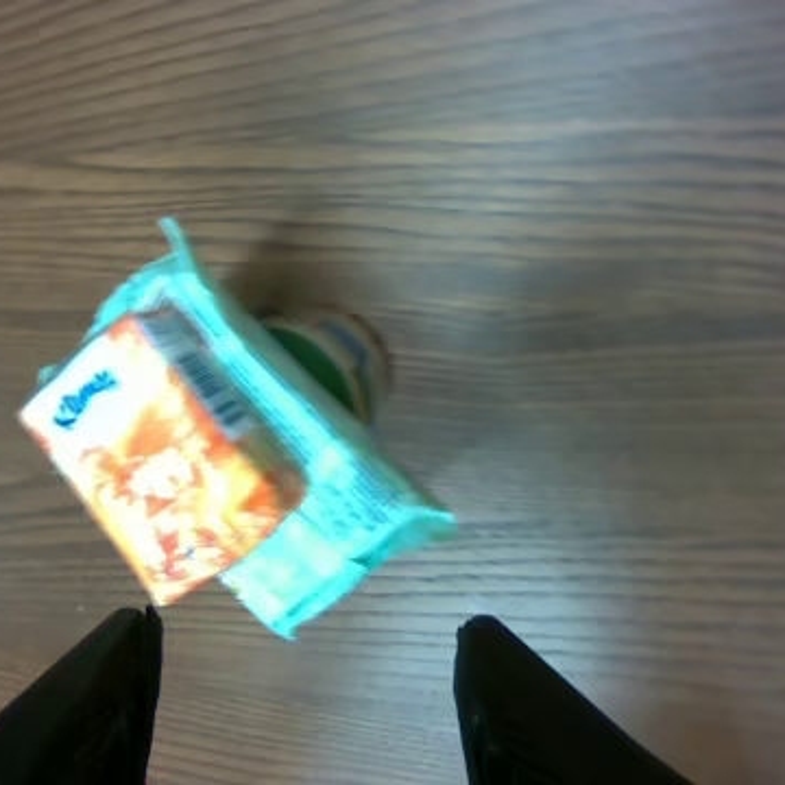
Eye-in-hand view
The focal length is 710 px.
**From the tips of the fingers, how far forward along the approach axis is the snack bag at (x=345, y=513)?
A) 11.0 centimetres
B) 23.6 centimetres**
A)

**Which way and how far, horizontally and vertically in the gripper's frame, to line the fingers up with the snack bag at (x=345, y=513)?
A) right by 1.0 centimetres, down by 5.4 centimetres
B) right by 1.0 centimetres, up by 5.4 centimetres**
A)

